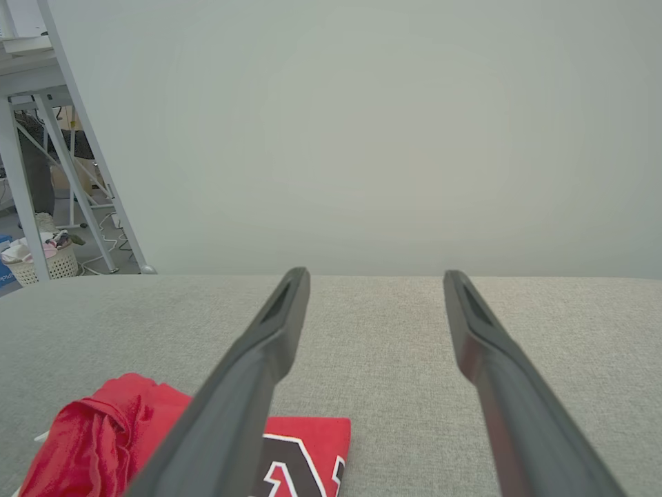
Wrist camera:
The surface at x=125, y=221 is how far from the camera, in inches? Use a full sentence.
The surface at x=125, y=221 appears at a camera distance of 34.1 in.
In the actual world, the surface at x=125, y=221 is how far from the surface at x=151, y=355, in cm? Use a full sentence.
The Euclidean distance from the surface at x=125, y=221 to the surface at x=151, y=355 measures 61.6 cm.
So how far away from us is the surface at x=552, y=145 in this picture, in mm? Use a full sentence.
From the lens, the surface at x=552, y=145 is about 504 mm away.
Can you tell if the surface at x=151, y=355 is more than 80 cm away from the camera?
nope
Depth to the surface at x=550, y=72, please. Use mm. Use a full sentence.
From the viewpoint of this photo, the surface at x=550, y=72 is 465 mm away.
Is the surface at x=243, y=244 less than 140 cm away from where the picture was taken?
yep
